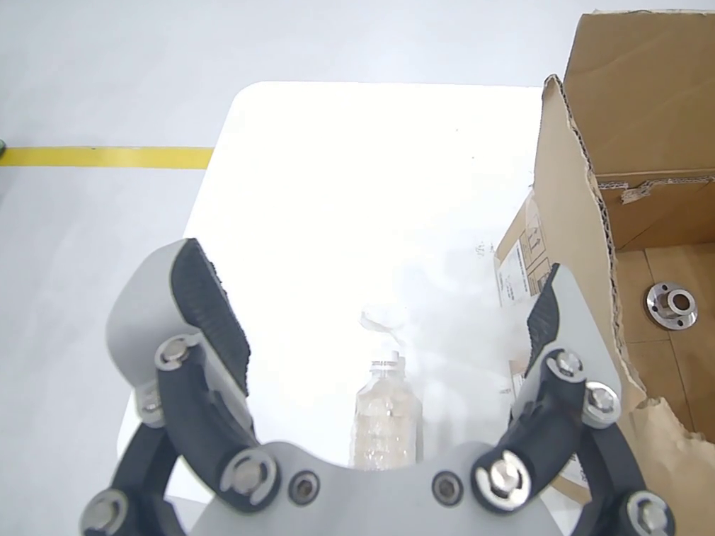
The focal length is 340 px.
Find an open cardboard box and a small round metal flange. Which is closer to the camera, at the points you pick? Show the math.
Open cardboard box: at (704, 92), depth: about 21.8 cm
Small round metal flange: at (671, 305), depth: about 36.3 cm
Comparison: 21.8 < 36.3
Answer: open cardboard box
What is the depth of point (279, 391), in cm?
37.4
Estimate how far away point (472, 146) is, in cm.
48.2
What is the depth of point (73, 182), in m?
1.265
